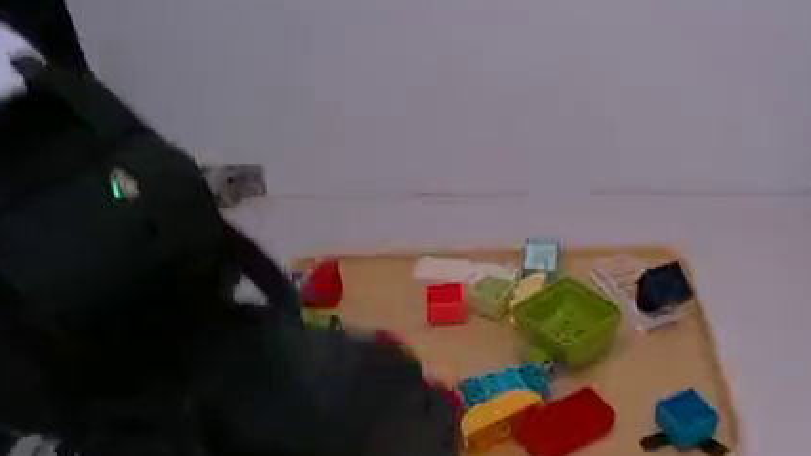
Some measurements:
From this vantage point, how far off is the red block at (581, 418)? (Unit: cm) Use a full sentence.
Seen from the camera, the red block at (581, 418) lies at a depth of 53.0 centimeters.
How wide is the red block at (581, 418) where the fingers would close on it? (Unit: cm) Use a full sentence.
Measured across, the red block at (581, 418) comes to 3.7 centimeters.
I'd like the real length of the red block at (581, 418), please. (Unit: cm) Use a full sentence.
A ruler laid along the red block at (581, 418) would read about 6.6 centimeters.
